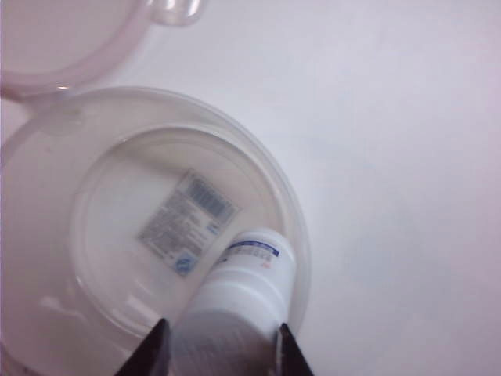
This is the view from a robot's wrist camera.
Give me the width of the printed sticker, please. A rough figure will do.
I'd put it at 2 inches.
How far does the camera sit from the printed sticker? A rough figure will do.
That's 9 inches.
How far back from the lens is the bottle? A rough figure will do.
Looks like 4 inches.
